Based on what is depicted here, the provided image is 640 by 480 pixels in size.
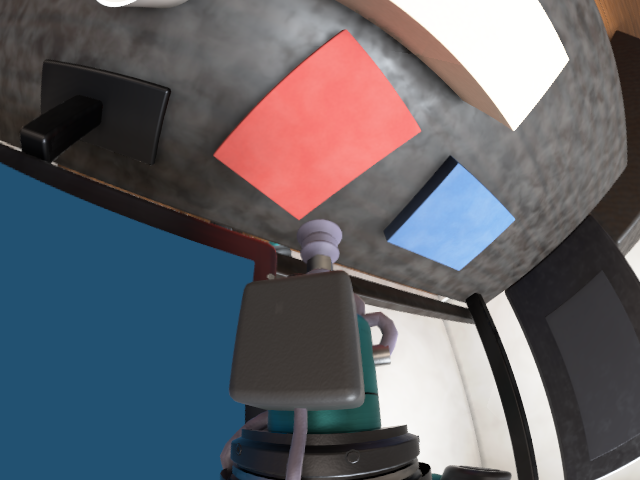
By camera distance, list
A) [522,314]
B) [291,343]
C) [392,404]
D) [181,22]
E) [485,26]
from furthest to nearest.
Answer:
1. [392,404]
2. [522,314]
3. [181,22]
4. [485,26]
5. [291,343]

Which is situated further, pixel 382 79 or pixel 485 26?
pixel 382 79

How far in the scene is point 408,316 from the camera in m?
1.96

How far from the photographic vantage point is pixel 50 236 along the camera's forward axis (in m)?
0.10

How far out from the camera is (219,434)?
0.312 ft

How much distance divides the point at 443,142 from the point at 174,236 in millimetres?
358

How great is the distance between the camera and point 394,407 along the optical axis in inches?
49.75

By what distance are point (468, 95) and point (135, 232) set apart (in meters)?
0.36

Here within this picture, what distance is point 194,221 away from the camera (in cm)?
20.3

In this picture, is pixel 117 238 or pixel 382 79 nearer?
pixel 117 238

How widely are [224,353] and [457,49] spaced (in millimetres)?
282

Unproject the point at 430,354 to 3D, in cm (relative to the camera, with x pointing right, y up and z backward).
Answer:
(92.5, -95.9, -177.2)

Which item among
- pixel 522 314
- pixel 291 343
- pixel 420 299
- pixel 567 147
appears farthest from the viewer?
pixel 522 314

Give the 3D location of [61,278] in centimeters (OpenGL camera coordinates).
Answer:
(-15.9, -2.4, -9.0)

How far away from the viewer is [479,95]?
0.19 meters

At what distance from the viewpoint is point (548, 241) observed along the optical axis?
0.53 meters

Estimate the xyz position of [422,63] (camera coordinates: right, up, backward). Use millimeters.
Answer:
(127, 219, -233)

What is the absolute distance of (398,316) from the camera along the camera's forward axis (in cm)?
188.6

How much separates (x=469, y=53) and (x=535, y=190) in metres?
0.42

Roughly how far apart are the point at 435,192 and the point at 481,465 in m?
2.44

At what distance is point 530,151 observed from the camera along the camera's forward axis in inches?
12.54

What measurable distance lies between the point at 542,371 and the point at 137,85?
1.19 meters
